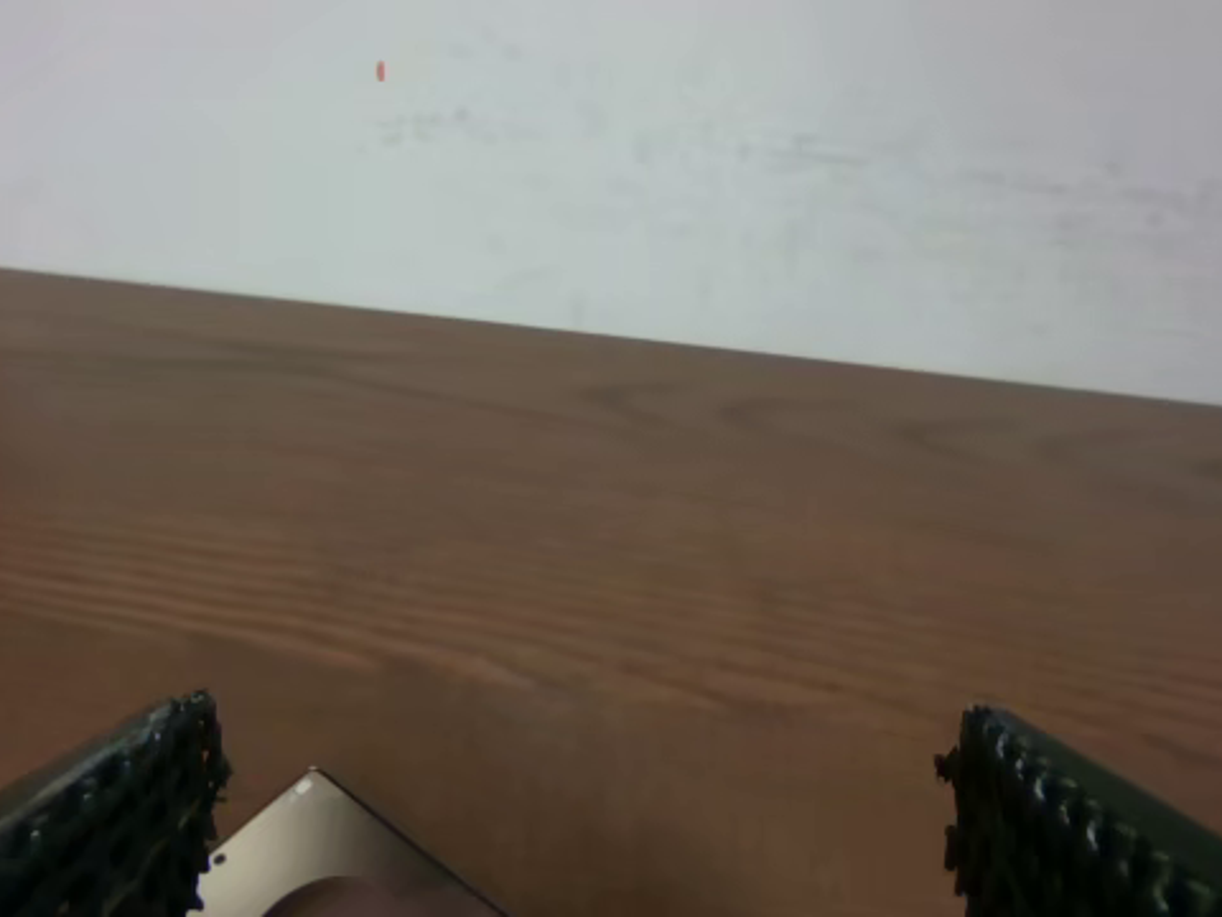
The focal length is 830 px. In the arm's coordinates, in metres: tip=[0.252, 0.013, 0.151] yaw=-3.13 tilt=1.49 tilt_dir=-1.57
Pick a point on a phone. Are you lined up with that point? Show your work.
Phone: pixel (332, 854)
Where the gripper would land if lowered straight down: below the picture
Gap right in the picture ≈ -0.066 m
Gap up in the picture ≈ 0.084 m
Picture right, in the arm's axes = (cos(yaw), sin(yaw)) = (cos(-3.13), sin(-3.13)) = (-1.000, -0.012)
Picture up, in the arm's axes = (-sin(yaw), cos(yaw)) = (0.012, -1.000)
Move = gap right × picture right + gap up × picture up = -0.066 × (-1.000, -0.012) + 0.084 × (0.012, -1.000) = (0.067, -0.083) m
New position = tip + move = (0.252, 0.013) + (0.067, -0.083) = (0.319, -0.070) m
Length of the move = √(0.067² + (-0.083)²) = 0.107 m
Lined up (within 0.02 m)? 0.107 ≥ 0.02, so no
